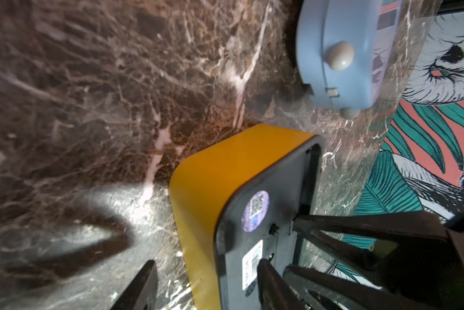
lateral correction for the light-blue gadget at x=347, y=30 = right
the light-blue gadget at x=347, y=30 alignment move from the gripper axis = right 7cm, then up 10cm
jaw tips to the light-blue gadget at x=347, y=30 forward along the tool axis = 6cm
